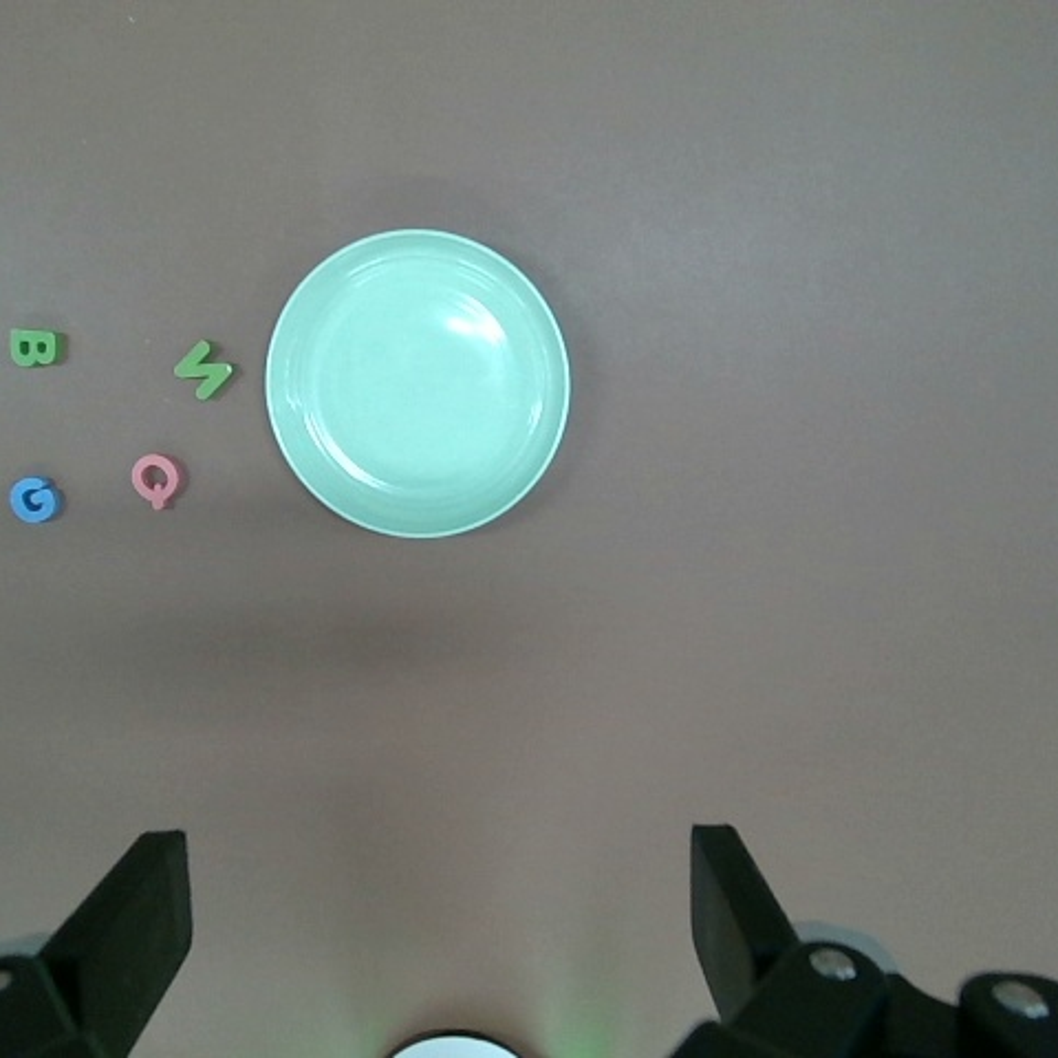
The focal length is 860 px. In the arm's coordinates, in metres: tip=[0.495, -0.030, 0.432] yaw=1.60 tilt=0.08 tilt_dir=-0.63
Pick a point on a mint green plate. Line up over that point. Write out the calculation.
Mint green plate: pixel (415, 364)
Where the gripper would land: (505, 510)
Gap right in the image ~ -0.059 m
Gap up in the image ~ 0.096 m
Image right, in the arm's axes = (cos(yaw), sin(yaw)) = (cos(1.60), sin(1.60)) = (-0.029, 1.000)
Image up, in the arm's axes = (-sin(yaw), cos(yaw)) = (-1.000, -0.029)
Move = gap right * image right + gap up * image up = -0.059 * (-0.029, 1.000) + 0.096 * (-1.000, -0.029) = (-0.094, -0.062) m
Goal = tip + move = (0.495, -0.030) + (-0.094, -0.062) = (0.401, -0.092) m
Distance to move = sqrt((-0.094)**2 + (-0.062)**2) = 0.113 m
Lined up before the move (within 0.02 m)? 0.113 >= 0.02, so no
